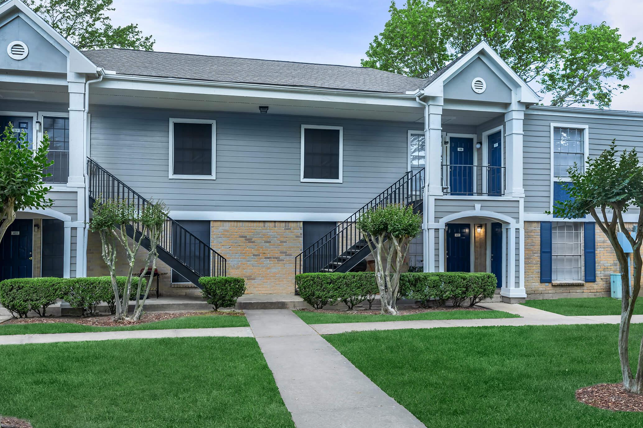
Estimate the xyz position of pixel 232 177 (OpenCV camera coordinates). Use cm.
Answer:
(-237, -98, 1347)

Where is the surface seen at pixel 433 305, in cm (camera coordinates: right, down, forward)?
(274, 224, 1243)

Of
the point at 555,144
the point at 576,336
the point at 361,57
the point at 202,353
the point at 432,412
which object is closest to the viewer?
the point at 432,412

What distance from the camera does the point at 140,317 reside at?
10.2m

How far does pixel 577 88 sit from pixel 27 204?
27.9 meters

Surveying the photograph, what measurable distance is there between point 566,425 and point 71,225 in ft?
32.8

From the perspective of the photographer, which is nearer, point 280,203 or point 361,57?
point 280,203

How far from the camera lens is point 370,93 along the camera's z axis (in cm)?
1249

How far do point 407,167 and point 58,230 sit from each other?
9410 millimetres

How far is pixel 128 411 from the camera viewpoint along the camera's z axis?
4783 millimetres

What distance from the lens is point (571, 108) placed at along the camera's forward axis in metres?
14.0

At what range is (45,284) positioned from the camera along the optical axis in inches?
394

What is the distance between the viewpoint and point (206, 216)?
43.4 feet

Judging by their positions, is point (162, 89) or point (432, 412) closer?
point (432, 412)

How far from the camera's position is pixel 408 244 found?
37.5 ft

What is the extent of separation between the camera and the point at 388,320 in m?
10.1

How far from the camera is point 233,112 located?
1345 cm

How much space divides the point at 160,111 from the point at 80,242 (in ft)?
13.4

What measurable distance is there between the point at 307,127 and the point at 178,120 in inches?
135

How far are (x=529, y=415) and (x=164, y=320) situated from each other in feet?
23.4

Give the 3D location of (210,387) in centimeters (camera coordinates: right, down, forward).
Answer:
(-123, 190, 554)

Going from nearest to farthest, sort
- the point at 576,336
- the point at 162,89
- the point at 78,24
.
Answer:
1. the point at 576,336
2. the point at 162,89
3. the point at 78,24
